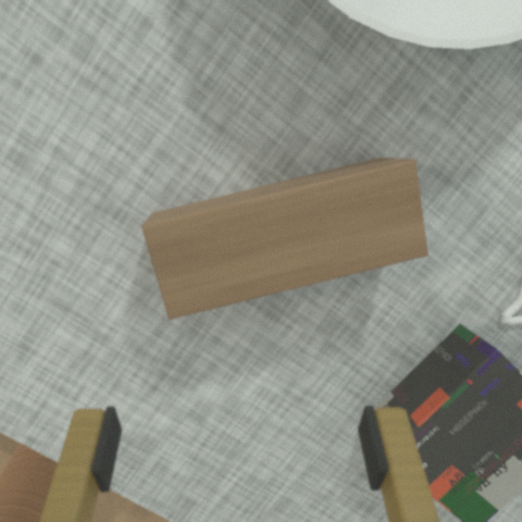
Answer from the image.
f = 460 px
The remaining forward travel before the fingers are even with the block seen at <286, 235> is 3.3 inches.
The fingertips lie closer to one of the point at <121, 20> and the point at <450, 422>: the point at <450, 422>.
The off-center distance of the block seen at <286, 235> from the gripper centerline is 0.7 inches to the right.
Only counting the approach direction, the box seen at <479, 425> is forward of the fingertip plane by 2.1 inches.
Straight-line range from the fingertips to the point at <491, 396>: 6.2 inches.
